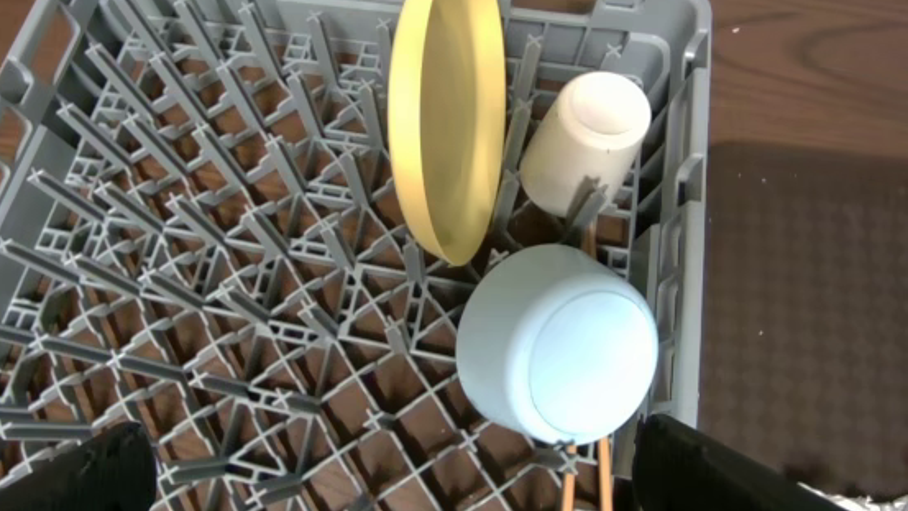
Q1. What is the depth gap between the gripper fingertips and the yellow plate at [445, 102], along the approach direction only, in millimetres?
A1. 295 millimetres.

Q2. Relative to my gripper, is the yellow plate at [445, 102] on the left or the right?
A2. Right.

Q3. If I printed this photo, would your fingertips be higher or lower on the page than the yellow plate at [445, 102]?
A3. Lower.

